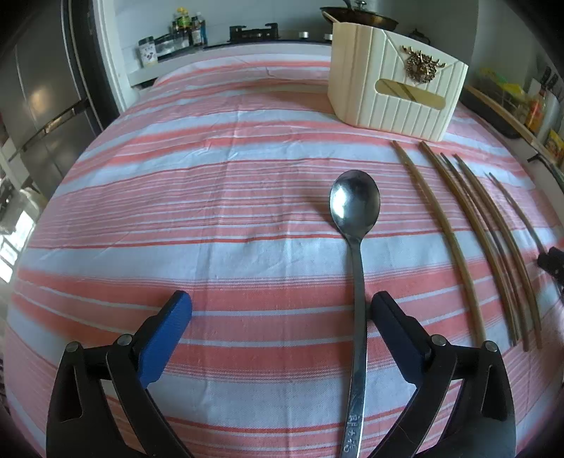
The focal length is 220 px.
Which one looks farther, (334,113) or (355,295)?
(334,113)

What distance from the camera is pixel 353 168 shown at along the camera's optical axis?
0.574 ft

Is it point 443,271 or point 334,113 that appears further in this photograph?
point 334,113

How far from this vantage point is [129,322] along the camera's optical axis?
0.100 metres

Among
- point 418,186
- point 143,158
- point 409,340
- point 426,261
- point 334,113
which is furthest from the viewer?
point 334,113

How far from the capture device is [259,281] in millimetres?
118

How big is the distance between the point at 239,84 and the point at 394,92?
271mm

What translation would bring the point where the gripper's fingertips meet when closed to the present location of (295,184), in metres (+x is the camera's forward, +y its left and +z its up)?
(0.032, -0.012, 0.072)

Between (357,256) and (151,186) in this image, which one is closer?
(357,256)

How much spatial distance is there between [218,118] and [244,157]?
100 millimetres

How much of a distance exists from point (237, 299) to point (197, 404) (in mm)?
62

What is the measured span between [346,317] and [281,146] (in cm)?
15.7

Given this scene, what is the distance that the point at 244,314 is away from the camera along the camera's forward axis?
0.107m

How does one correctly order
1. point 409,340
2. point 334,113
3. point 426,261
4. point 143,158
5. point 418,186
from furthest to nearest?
1. point 334,113
2. point 143,158
3. point 418,186
4. point 426,261
5. point 409,340

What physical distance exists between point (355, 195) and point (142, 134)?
27.6cm

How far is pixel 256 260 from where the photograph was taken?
0.413ft

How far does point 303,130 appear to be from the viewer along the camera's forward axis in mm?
211

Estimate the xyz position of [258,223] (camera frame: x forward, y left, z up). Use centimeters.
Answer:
(14.2, 1.4, 0.7)

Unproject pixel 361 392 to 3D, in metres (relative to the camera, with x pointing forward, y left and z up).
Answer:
(0.080, -0.040, -0.078)

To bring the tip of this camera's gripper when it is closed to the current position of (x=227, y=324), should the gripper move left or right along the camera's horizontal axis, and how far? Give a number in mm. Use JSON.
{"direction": "left", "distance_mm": 27}

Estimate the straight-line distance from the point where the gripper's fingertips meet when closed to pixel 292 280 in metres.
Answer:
0.016

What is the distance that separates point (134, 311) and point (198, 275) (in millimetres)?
49

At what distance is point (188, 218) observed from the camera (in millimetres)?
144

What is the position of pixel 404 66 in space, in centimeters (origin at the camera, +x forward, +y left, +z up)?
(14.8, -12.9, 17.3)

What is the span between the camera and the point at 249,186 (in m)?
0.162

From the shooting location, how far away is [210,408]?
77mm

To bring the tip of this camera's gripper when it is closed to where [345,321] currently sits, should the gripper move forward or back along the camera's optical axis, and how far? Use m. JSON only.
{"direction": "back", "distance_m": 0.026}
